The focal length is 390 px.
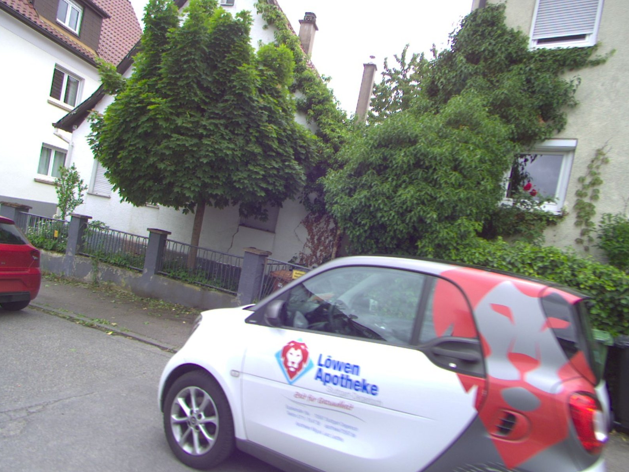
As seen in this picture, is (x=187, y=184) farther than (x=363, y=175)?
Yes

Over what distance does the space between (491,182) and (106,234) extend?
7554 millimetres

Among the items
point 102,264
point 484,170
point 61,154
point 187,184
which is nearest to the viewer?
point 484,170

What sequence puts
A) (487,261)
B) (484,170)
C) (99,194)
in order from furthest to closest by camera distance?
(99,194), (484,170), (487,261)

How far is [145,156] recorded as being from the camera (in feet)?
21.1

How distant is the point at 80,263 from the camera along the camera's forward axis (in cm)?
836

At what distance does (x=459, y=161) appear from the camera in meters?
5.11

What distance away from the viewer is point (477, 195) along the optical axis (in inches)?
199

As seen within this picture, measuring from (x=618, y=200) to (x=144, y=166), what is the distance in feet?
23.5

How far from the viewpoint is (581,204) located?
18.9 ft

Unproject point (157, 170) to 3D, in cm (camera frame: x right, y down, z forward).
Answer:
(-273, -110, 670)

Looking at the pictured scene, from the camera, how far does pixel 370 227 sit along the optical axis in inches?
216

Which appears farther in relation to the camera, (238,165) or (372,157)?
(238,165)

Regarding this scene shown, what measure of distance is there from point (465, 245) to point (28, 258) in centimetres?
598

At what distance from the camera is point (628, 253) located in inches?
198

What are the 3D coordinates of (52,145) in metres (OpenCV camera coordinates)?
(-9.93, -3.28, 14.42)

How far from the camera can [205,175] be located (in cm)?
632

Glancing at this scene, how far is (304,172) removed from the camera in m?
7.52

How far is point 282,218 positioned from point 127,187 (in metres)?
3.38

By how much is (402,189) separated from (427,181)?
32 centimetres

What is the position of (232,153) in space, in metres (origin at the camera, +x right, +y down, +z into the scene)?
(-1.31, -1.26, 6.17)

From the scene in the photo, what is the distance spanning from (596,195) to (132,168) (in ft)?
23.5

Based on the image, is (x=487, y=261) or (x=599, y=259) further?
(x=599, y=259)
